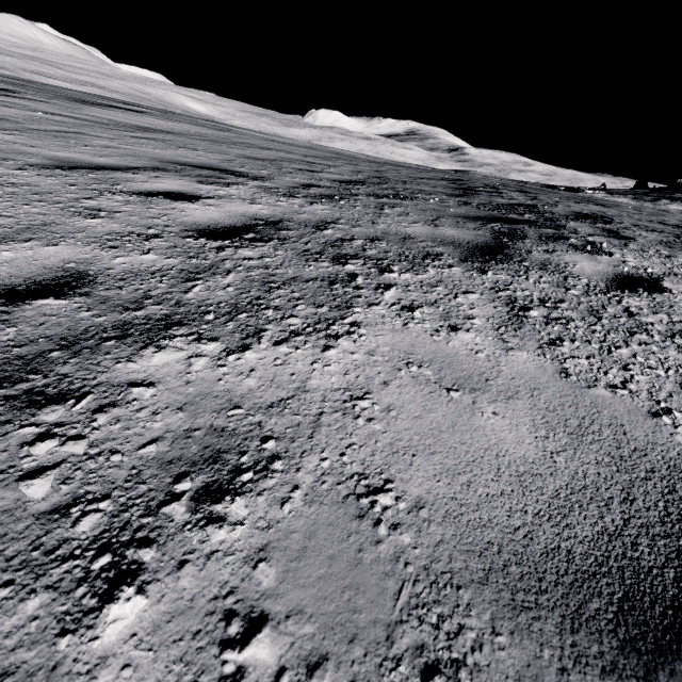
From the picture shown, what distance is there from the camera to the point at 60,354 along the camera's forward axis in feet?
4.26

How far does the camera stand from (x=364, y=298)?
6.45 feet

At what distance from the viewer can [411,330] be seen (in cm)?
173

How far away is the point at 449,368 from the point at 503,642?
0.95 meters

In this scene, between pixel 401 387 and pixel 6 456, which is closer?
pixel 6 456

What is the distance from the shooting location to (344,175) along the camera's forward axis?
7.21 metres

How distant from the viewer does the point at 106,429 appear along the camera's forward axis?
105 cm

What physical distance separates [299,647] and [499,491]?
69 cm

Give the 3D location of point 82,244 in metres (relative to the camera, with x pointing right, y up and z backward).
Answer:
(-1.59, 0.59, -2.09)

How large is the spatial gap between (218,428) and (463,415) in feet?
2.87

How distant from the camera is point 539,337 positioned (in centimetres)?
184

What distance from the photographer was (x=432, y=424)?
4.04 ft

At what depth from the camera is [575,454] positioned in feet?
3.94

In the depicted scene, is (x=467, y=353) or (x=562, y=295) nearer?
(x=467, y=353)

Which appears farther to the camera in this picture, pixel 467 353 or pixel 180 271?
pixel 180 271

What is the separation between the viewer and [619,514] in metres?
1.03

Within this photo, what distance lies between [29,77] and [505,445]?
3680 inches

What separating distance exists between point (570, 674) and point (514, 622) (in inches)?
4.6

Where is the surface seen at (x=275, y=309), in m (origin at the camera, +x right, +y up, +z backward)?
(-0.34, 0.16, -1.76)

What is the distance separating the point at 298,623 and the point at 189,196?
3.61 metres

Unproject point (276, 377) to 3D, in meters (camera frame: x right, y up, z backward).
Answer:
(-0.25, -0.14, -1.33)

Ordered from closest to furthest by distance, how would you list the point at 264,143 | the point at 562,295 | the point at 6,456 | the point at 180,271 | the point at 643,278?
the point at 6,456 → the point at 180,271 → the point at 562,295 → the point at 643,278 → the point at 264,143

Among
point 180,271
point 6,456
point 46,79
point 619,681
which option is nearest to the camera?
point 619,681
